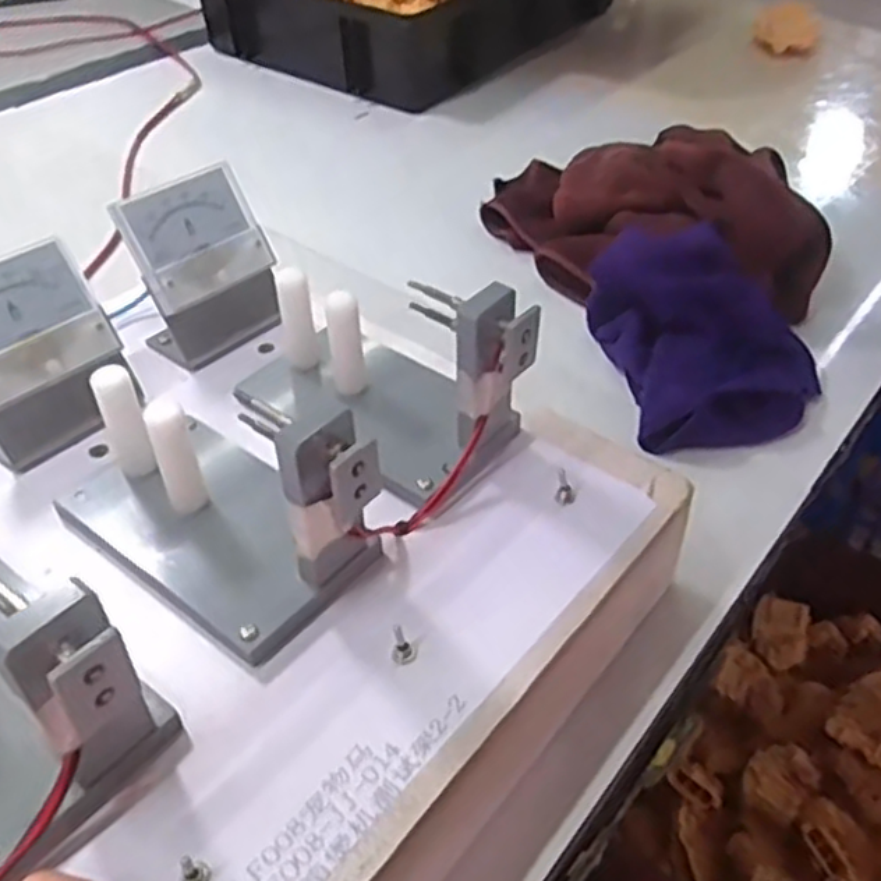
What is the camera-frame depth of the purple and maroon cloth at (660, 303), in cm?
60.2
